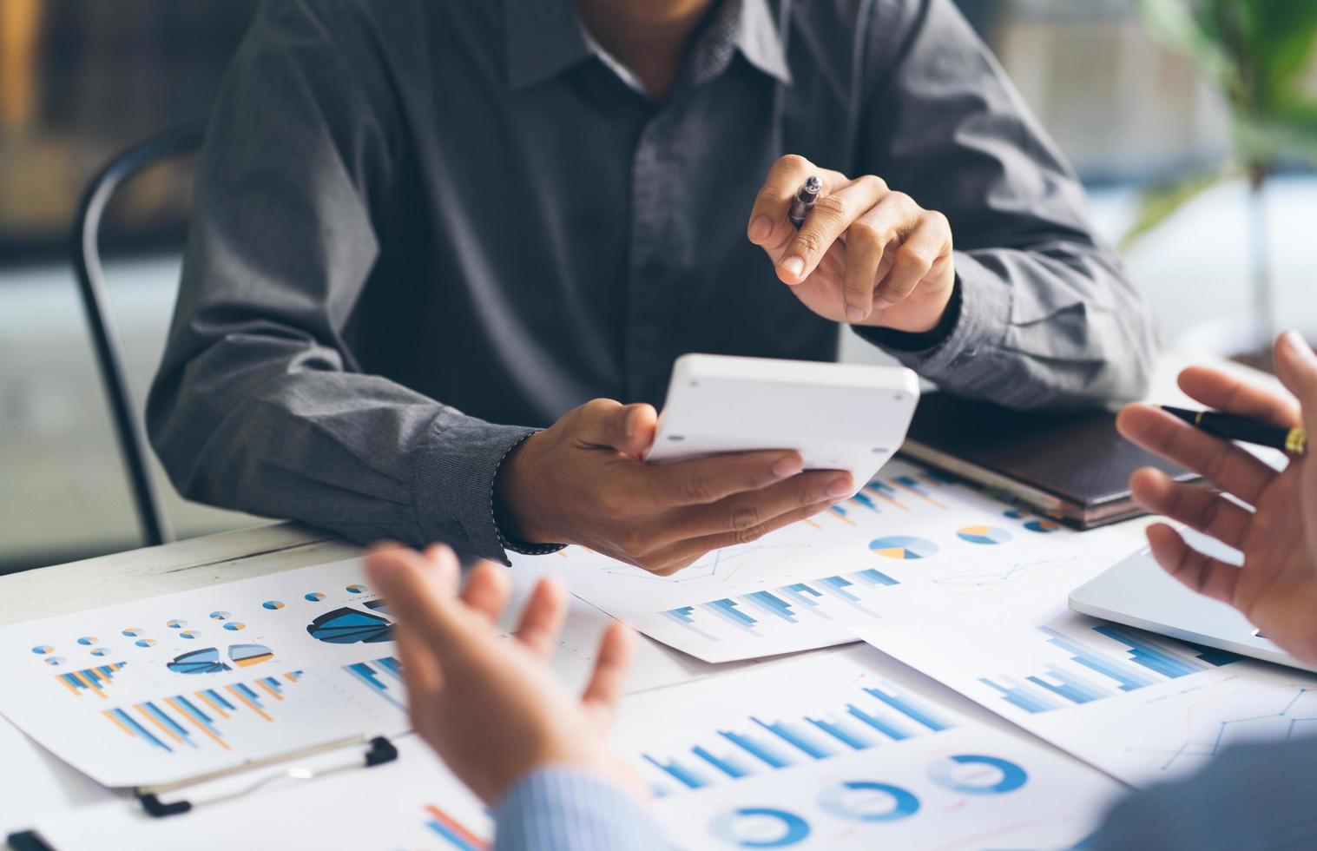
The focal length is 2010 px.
Prompt: the black pen @ 1243,428 or the brown leather notebook nearer to camera
Response: The black pen is the nearer one.

Prompt: depth from camera for the black chair frame
Response: That's 1.39m.

Prompt: is the black pen @ 1243,428 thinner than 0.03m across
Response: yes

Prompt: If you measured straight from the black pen @ 1243,428 to the black chair frame @ 104,319 with a ruler, what would you get?
Response: I'd say 0.77m.

